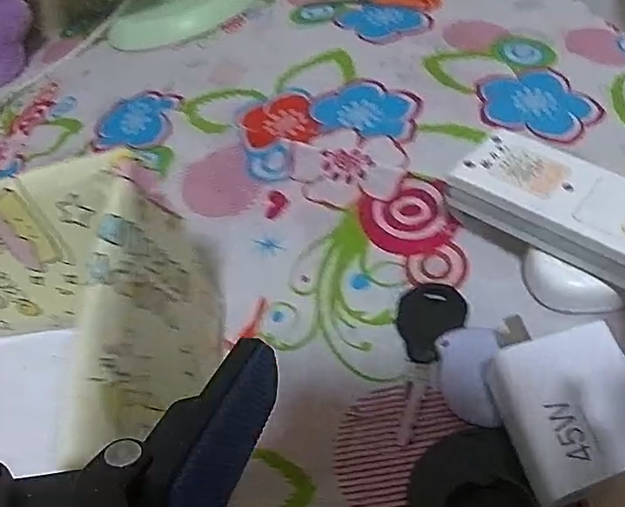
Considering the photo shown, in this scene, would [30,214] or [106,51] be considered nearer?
[30,214]

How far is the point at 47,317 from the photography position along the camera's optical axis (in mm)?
245

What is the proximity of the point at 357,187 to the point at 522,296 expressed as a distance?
0.110m

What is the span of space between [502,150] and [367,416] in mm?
132

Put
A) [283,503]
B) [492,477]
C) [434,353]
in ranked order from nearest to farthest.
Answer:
[492,477] → [283,503] → [434,353]

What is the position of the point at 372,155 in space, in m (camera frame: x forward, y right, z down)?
(0.306, 0.034, -0.057)

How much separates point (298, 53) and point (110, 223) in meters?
0.289

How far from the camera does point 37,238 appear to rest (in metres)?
0.210

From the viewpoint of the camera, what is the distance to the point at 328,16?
0.439m

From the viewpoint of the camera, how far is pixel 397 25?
15.98 inches

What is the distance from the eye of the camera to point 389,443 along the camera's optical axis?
19.8 centimetres

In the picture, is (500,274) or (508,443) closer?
(508,443)

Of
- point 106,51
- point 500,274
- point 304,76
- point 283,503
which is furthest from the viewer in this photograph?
point 106,51

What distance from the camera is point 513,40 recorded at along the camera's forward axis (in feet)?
1.198

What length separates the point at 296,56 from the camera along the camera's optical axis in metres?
0.400

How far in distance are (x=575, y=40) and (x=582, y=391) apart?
12.33 inches

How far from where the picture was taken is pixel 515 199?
20.9 centimetres

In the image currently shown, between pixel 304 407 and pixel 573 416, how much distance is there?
108 millimetres

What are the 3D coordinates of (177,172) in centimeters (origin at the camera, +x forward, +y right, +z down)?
(32.9, -8.7, -4.8)

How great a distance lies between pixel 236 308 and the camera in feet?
0.835

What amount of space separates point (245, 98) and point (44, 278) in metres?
0.205

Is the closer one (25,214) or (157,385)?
(157,385)

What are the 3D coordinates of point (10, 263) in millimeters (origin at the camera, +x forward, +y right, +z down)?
(221, -143, 8)
